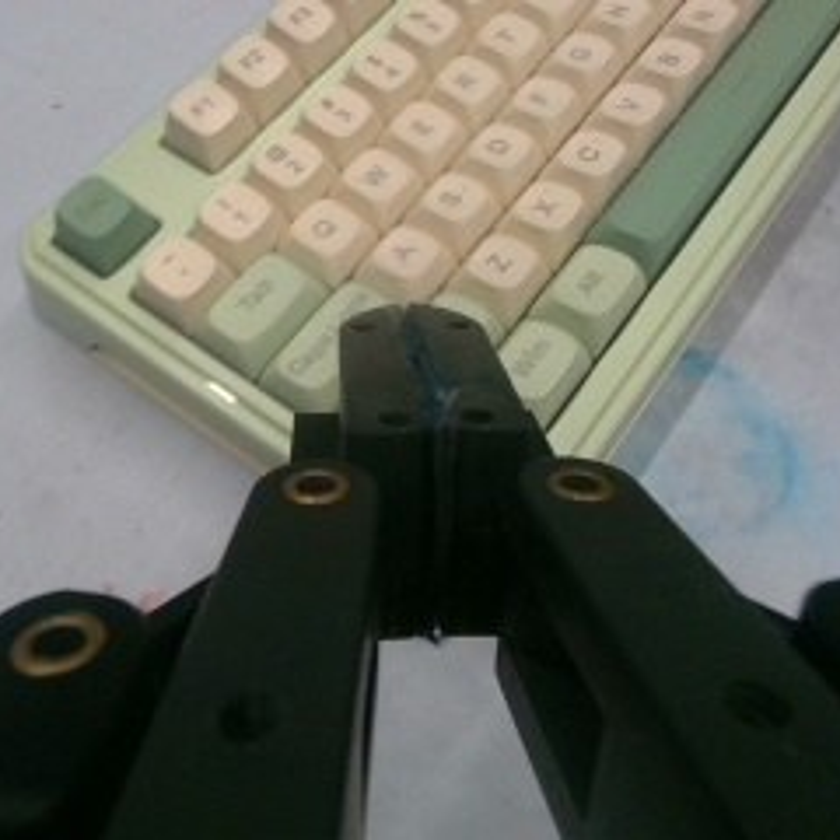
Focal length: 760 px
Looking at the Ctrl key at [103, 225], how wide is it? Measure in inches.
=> 0.7 in
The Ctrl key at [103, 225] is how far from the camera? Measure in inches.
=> 6.8 in
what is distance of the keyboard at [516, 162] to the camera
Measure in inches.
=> 7.0 in
